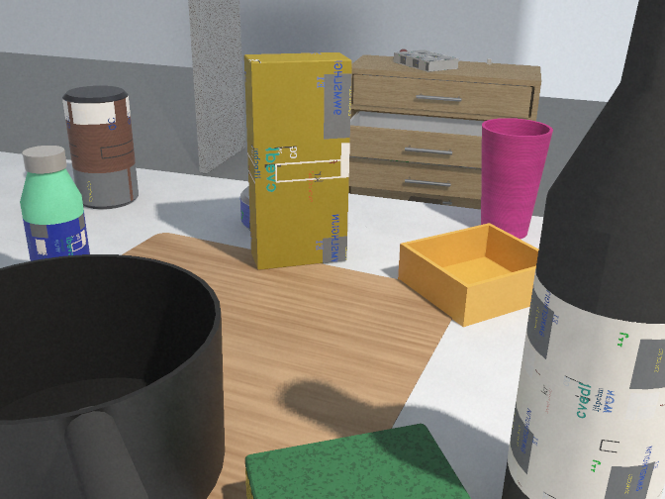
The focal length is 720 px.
measured depth of the can located at column 101, row 146: 75 centimeters
the bottle located at column 51, row 206 depth estimate: 55 centimeters
point column 32, row 405 distance from lens: 47 centimeters
greater camera distance (the box located at column 298, row 156, point column 80, row 300): the box located at column 298, row 156
depth of the tray located at column 471, row 265: 67 centimeters
